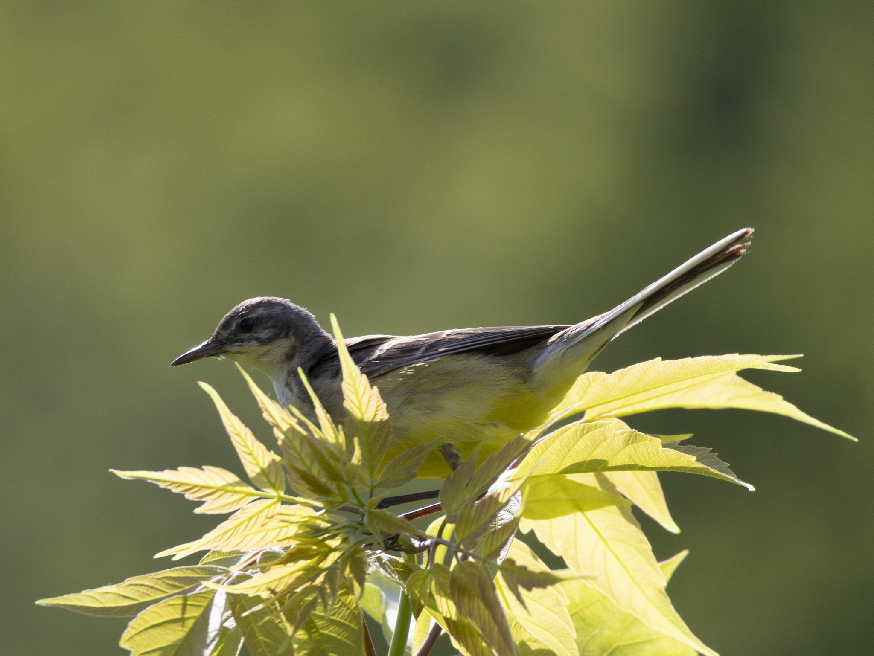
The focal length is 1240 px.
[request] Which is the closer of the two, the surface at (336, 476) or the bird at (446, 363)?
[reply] the surface at (336, 476)
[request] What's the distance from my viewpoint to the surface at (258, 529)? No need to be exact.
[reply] around 226 mm
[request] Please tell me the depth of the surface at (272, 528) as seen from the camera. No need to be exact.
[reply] around 226 mm
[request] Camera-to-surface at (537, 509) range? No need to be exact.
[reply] around 231 mm
